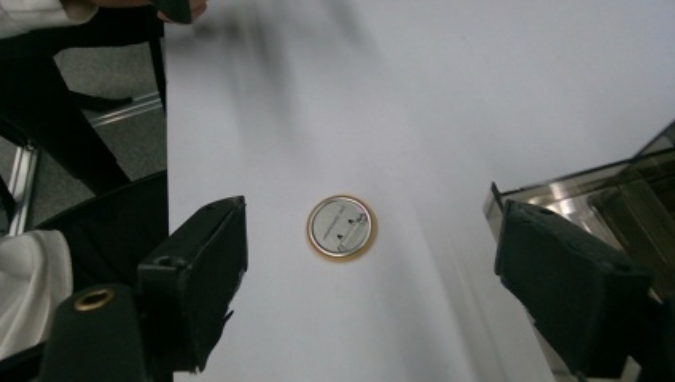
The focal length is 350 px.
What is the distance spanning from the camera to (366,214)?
0.735 feet

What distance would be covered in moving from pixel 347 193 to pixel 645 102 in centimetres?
21.0

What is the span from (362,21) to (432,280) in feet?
0.792

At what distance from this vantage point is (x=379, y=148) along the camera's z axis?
24.9 centimetres

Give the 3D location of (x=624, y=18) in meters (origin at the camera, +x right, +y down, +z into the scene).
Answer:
(0.226, -0.136, 0.270)

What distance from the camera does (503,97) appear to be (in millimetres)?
253

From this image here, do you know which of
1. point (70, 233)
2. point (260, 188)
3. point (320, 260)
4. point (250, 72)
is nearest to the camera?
point (320, 260)

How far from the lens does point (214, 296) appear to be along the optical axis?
7.4cm

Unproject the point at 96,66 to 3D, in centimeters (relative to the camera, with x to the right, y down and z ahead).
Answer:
(-99.4, -51.6, 141.7)

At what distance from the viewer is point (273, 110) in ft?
0.929

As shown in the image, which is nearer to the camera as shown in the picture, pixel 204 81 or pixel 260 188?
pixel 260 188

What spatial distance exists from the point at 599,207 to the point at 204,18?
0.382 meters

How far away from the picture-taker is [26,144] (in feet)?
4.069

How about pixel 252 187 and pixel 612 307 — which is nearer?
pixel 612 307

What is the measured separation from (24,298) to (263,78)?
0.267 metres

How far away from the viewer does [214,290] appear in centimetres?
7.4

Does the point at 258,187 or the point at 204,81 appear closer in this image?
the point at 258,187

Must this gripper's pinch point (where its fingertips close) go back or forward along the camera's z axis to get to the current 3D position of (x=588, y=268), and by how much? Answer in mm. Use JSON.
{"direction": "back", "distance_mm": 47}

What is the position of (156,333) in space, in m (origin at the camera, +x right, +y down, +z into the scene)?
(-0.034, 0.027, 0.064)

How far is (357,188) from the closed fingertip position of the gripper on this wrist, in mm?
125

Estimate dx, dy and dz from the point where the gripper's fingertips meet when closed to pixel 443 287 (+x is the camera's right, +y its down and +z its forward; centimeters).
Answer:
(5.2, 4.9, 8.6)

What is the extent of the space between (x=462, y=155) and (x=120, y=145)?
50.39 inches

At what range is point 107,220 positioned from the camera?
0.386m

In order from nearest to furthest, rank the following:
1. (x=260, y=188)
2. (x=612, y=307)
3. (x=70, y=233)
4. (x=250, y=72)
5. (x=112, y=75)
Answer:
(x=612, y=307)
(x=260, y=188)
(x=250, y=72)
(x=70, y=233)
(x=112, y=75)

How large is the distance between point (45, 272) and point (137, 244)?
76 millimetres

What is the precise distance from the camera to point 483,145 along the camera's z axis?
23.7cm

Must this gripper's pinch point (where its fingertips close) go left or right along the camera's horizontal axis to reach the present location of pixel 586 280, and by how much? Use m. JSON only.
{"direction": "right", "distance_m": 0.039}
